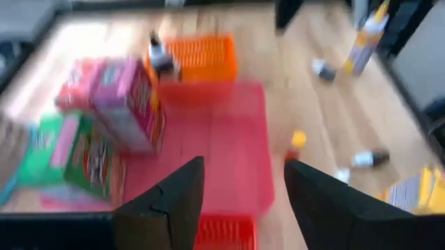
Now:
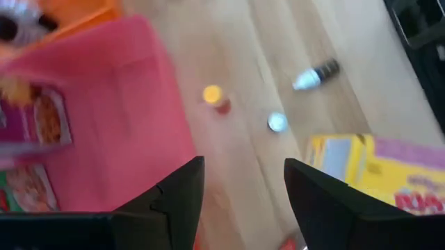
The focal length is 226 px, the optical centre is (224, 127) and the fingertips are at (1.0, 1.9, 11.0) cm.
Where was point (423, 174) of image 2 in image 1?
out of view
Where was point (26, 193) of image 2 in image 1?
[115, 175]
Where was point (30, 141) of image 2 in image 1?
[147, 134]
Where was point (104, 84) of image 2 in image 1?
[199, 123]
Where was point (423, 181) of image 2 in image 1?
out of view
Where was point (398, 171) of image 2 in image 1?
out of view
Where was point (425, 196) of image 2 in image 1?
out of view
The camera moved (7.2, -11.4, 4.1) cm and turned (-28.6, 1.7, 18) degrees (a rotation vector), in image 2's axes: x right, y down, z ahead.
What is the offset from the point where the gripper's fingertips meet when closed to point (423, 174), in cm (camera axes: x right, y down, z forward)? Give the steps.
Same point in image 1: out of view, so can't triangulate
Depth by eye ≈ 11.5 cm
Right of the camera ≈ 10.3 cm
Down from the camera ≈ 2.5 cm
From the fingertips = (right, down, depth) - fingertips = (10.3, 2.5, 11.5) - (1.0, 1.9, 11.0) = (9.3, 0.6, 0.5) cm
Between the fingers? no
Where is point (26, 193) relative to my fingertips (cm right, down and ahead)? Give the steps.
Same point in image 1: (115, 175)
Lens distortion: small
Without the rotation = (115, 175) rotated by (28.6, -1.7, -18) degrees = (111, 95)
Disparity in y = 95 - 193 = -98 px
Pixels from centre = 95 - 127 = -32 px
Depth = (focal length · move down - pixels from centre · move ahead) / disparity = (226 · (-11.4) - (-32) · 4.1) / (-98) = (-2576.4 - (-131.2)) / (-98) = -2445.2 / (-98) = 25.0 cm
Right of the camera ≈ -22.2 cm
Down from the camera ≈ 7.4 cm
From the fingertips = (right, down, depth) - fingertips = (-22.2, 7.4, 25.0) - (1.0, 1.9, 11.0) = (-23.2, 5.5, 14.0) cm
Between the fingers? no
